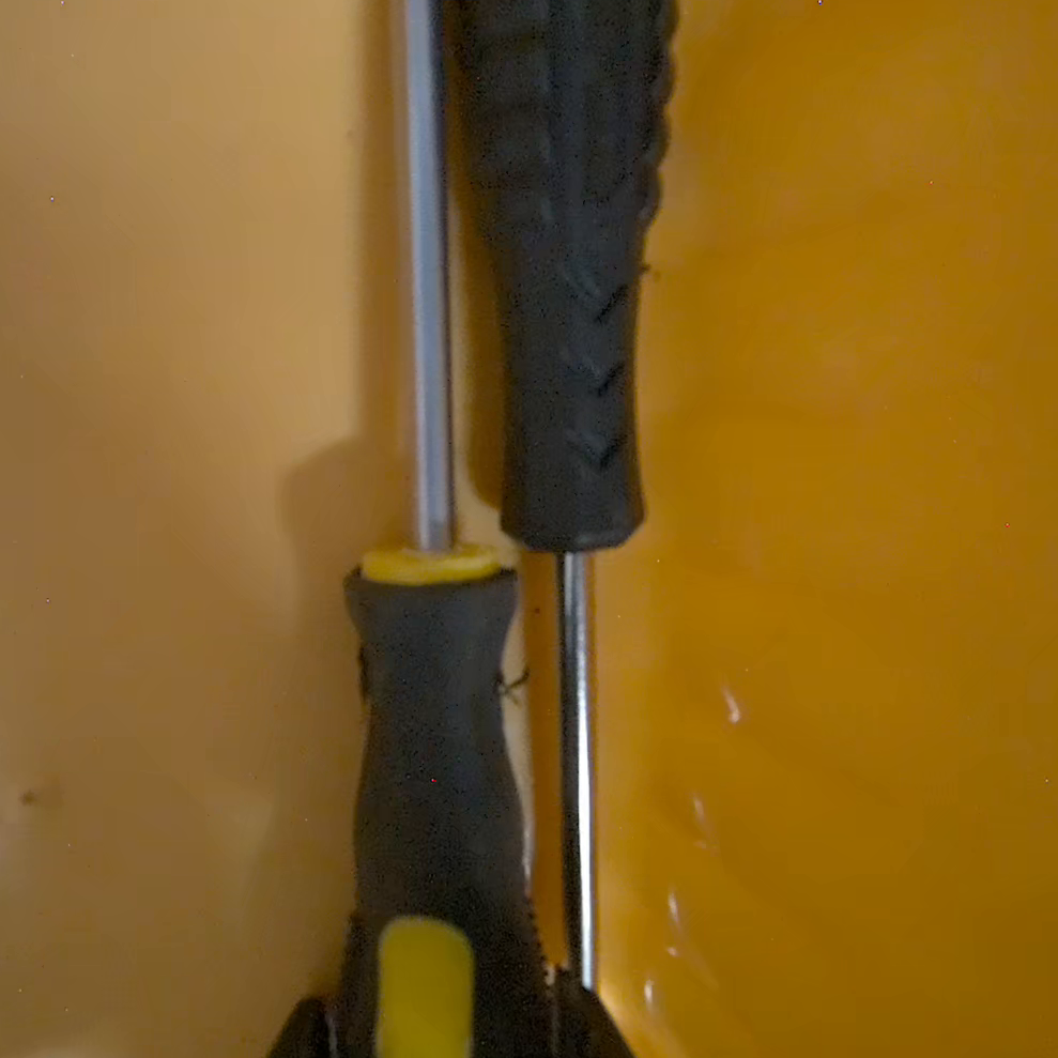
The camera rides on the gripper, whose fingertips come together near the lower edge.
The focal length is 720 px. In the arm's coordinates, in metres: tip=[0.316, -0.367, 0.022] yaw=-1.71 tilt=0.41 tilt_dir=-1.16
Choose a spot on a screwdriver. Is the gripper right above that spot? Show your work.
Screwdriver: at (437, 764)
Where the gripper would land: (440, 1020)
Error right in the image ~ -0.005 m
Error up in the image ~ 0.041 m
Image right, in the arm's axes = (cos(yaw), sin(yaw)) = (cos(-1.71), sin(-1.71)) = (-0.139, -0.990)
Image up, in the arm's axes = (-sin(yaw), cos(yaw)) = (0.990, -0.139)
Move = error right * image right + error up * image up = -0.005 * (-0.139, -0.990) + 0.041 * (0.990, -0.139) = (0.041, -0.001) m
New position = tip + move = (0.316, -0.367) + (0.041, -0.001) = (0.357, -0.368) m
Distance to move = sqrt(0.041**2 + (-0.001)**2) = 0.041 m
Lined up (within 0.02 m)? 0.041 >= 0.02, so no
